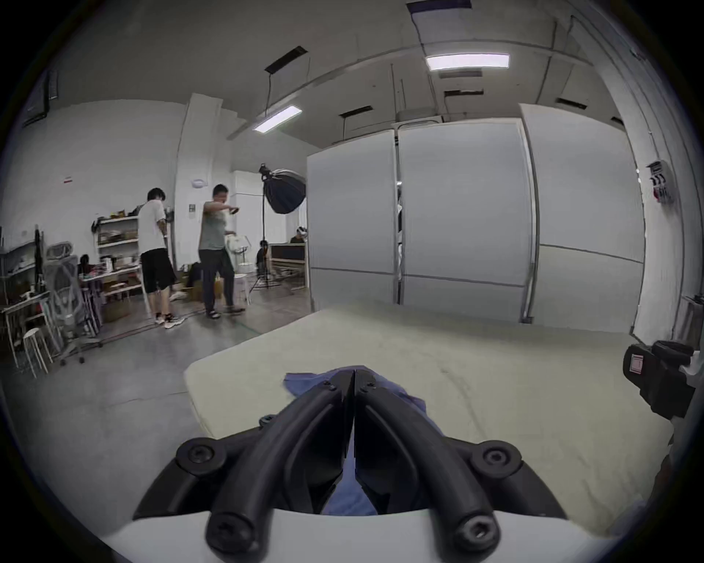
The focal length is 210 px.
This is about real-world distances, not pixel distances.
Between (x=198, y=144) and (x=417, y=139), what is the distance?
5.639 meters

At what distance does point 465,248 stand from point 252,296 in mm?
3233

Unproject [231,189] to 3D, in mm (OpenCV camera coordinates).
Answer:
(-3411, -2625, 4875)

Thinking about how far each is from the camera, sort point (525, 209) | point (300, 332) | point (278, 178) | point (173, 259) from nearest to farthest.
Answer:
point (300, 332) < point (525, 209) < point (278, 178) < point (173, 259)

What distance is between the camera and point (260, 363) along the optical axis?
666mm

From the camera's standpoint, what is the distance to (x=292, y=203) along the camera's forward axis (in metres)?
3.224

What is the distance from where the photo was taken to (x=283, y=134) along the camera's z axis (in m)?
6.138

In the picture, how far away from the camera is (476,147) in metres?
1.127

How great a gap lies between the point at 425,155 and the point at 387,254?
2.832 feet

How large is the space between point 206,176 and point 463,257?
591.2 cm

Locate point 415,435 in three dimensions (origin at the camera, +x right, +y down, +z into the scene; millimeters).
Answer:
(21, 52, 56)

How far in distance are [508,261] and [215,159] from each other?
655.1 centimetres

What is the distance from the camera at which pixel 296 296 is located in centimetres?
326.5

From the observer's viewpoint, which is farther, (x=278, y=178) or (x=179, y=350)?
(x=278, y=178)

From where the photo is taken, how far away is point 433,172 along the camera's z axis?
1.346 m

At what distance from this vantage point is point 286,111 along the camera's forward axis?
2.933 metres

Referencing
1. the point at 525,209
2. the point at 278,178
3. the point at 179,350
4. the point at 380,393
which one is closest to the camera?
the point at 380,393

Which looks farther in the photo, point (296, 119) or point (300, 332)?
point (296, 119)

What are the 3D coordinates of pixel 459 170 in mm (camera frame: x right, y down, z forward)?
(778, -809, 1241)

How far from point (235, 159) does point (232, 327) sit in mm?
5388

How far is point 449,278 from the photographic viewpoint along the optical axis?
1.444m

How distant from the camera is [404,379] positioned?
0.587m

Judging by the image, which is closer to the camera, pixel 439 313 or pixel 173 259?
pixel 439 313
